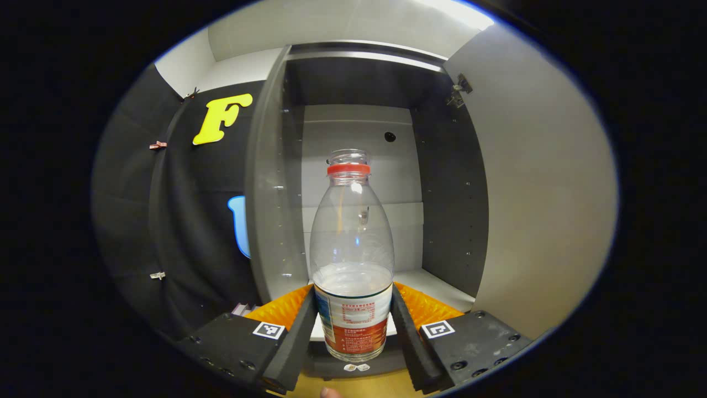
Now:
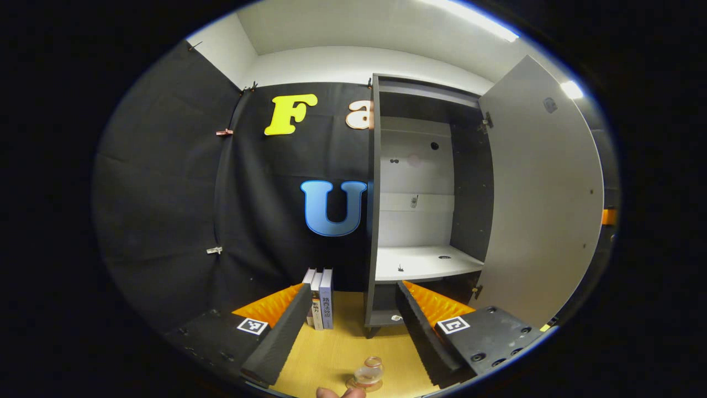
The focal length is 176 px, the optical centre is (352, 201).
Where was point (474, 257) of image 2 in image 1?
[458, 289]
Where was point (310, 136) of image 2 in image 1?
[240, 142]
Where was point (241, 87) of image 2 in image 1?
[183, 95]
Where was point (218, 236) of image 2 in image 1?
[159, 260]
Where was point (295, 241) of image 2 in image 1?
[229, 266]
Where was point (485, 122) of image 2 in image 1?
[458, 88]
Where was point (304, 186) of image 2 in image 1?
[231, 202]
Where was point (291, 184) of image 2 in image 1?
[218, 201]
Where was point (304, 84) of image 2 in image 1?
[244, 84]
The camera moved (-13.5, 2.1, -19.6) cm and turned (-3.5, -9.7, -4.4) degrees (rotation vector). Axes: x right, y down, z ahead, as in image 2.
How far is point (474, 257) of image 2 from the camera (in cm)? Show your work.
Match in image 1: (458, 289)
Lens distortion: too large to triangulate
Depth by eye ≈ 47.4 cm
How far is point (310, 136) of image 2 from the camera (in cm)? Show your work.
Match in image 1: (240, 142)
Lens distortion: too large to triangulate
Depth by eye ≈ 86.0 cm
